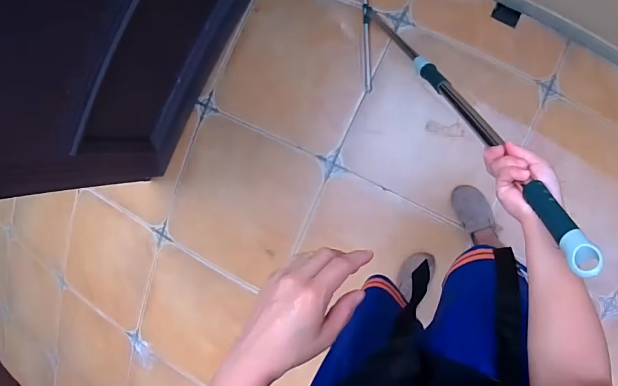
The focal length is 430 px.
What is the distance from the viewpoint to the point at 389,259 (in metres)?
1.282

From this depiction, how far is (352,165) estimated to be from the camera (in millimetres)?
1316

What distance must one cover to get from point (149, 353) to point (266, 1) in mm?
1392

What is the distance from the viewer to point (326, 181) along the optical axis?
1.339 m

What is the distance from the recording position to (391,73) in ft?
4.118

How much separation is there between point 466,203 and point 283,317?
3.134 ft

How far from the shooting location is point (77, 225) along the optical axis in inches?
65.55

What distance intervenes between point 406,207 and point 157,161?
84.3cm

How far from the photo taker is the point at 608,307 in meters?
1.058

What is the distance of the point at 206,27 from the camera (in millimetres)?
1246

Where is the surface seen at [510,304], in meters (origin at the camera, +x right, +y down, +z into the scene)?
(0.243, 0.134, 0.467)

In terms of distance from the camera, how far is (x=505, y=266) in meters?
0.555

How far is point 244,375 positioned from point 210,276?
110.1 centimetres

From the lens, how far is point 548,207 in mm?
409

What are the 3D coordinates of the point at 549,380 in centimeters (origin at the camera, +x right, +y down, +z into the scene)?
(22.0, 17.2, 32.2)

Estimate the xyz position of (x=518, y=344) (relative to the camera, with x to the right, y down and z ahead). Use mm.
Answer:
(228, 164, 407)
